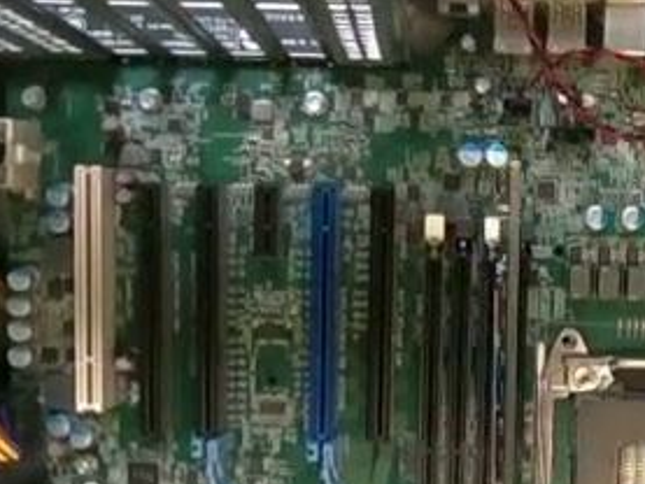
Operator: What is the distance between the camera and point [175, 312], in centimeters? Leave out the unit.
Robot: 33.9
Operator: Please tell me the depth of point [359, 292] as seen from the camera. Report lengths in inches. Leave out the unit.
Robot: 13.0
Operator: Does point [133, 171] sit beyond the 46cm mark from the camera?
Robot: No.
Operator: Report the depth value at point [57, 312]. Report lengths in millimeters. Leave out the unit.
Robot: 343
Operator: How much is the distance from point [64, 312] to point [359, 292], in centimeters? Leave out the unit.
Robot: 10.7
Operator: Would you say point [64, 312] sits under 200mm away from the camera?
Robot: No.
